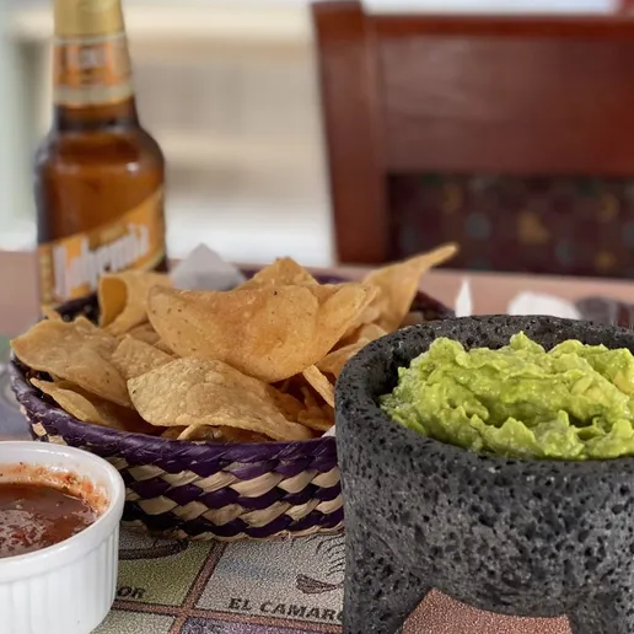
Looking through the camera, the woven basket near (205,469) is about 685 millimeters away.
The true length of the purple woven basket rim, not its pixel size, is 164 millimeters.
Of the gold bottle foil and the basket of tortilla chips near (213,390), the one with the larger depth is the gold bottle foil.
End to end, the basket of tortilla chips near (213,390) spans about 175 millimeters.
